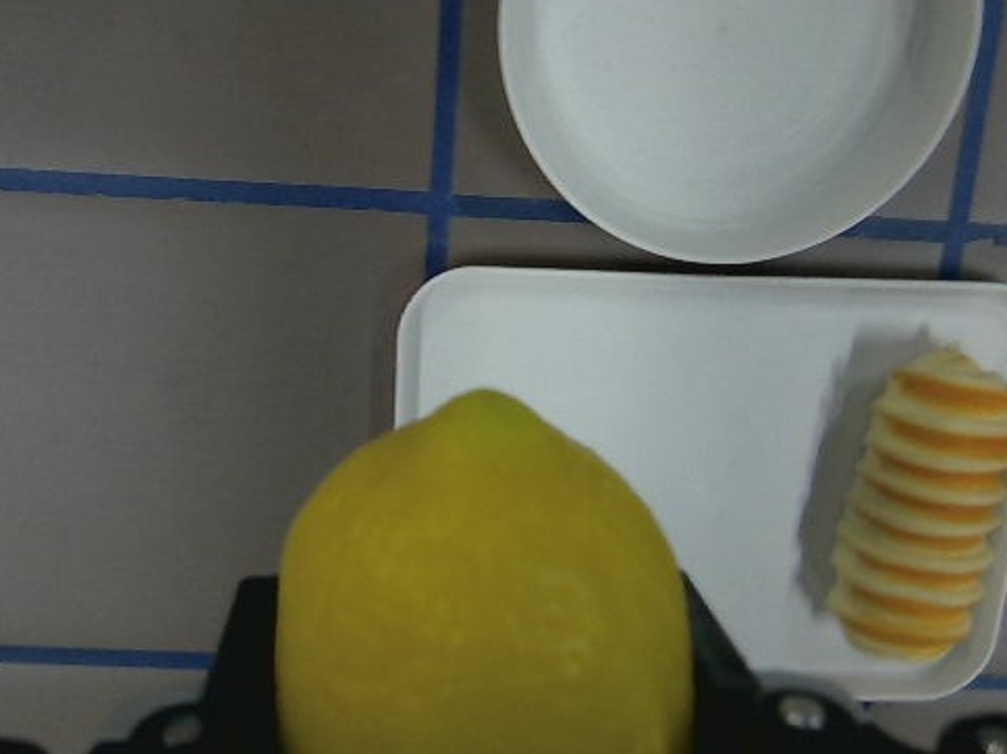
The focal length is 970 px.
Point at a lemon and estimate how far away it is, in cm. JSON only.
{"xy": [482, 617], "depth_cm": 12.0}
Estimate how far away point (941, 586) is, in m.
0.438
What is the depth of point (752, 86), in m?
0.421
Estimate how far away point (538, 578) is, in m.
0.122
